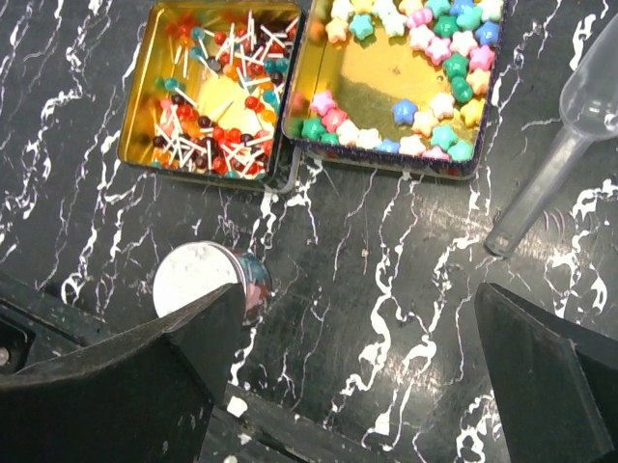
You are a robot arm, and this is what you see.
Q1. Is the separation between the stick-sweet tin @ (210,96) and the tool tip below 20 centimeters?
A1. no

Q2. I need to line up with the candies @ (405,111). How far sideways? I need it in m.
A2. right 0.042 meters

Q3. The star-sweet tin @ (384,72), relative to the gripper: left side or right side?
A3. right

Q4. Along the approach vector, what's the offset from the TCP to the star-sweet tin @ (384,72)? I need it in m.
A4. around 0.297 meters

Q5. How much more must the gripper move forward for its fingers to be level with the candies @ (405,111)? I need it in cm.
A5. around 24.8 centimeters

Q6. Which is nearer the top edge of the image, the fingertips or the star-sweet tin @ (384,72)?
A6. the star-sweet tin @ (384,72)

